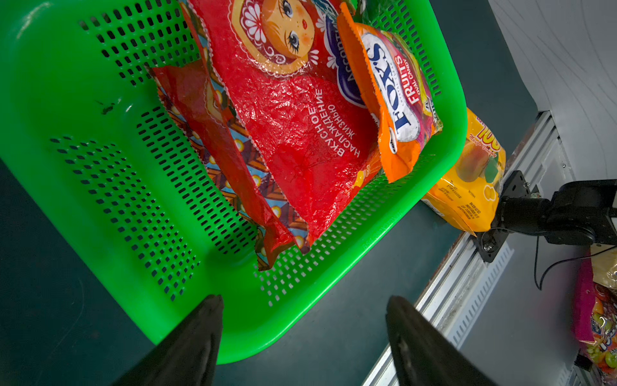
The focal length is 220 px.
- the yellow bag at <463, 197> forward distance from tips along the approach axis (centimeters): 19.6
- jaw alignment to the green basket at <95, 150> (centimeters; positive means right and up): (-16.1, 3.7)
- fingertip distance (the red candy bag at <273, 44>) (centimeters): 16.9
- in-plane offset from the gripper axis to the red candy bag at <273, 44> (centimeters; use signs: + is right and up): (-2.4, 10.4)
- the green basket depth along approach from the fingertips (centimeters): 9.7
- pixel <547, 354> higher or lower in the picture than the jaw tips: lower
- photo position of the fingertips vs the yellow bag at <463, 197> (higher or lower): lower
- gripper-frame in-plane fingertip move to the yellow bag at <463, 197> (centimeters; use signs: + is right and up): (21.8, -5.8)
